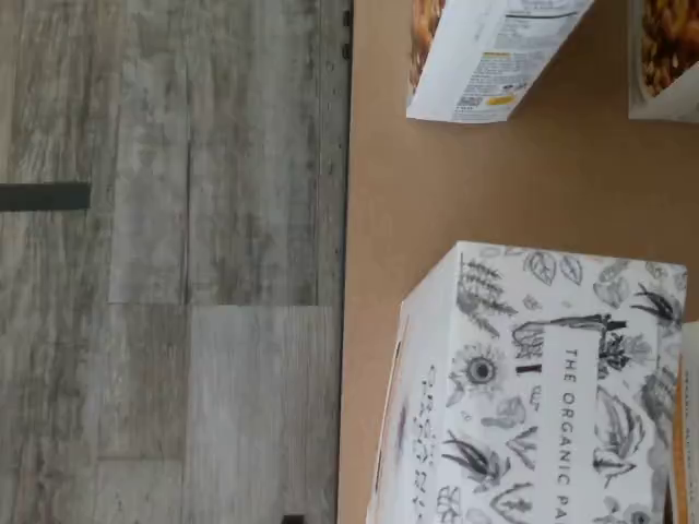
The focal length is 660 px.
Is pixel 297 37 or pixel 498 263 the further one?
pixel 297 37

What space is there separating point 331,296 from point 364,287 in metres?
0.08

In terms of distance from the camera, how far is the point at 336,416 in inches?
16.69

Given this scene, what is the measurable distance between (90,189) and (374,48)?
0.682ft

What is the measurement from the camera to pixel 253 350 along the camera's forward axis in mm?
427

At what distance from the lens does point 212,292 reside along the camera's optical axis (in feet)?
1.41

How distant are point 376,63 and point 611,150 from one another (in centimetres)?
14.3

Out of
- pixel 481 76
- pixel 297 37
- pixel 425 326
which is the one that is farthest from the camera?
pixel 297 37

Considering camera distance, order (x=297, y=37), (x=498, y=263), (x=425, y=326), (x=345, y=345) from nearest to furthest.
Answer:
(x=498, y=263) < (x=425, y=326) < (x=345, y=345) < (x=297, y=37)

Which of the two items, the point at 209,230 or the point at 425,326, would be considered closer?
the point at 425,326

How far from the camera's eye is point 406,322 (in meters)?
0.30

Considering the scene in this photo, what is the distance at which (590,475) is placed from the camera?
0.550ft

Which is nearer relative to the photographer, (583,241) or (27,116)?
(583,241)

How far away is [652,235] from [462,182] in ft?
0.36

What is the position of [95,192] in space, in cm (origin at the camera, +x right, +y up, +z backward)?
(-17.4, 5.4, -43.7)

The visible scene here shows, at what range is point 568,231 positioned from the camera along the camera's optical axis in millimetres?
370

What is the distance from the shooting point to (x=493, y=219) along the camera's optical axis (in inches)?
14.52

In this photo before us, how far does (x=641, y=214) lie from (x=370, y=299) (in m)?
0.16

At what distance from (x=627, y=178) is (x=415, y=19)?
0.15 m

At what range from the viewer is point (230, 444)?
41.8 cm

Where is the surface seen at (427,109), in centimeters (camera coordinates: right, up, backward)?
(3.7, 8.9, -35.7)

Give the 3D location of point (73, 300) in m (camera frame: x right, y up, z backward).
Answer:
(-0.183, -0.017, -0.426)

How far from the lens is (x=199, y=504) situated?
1.350 ft
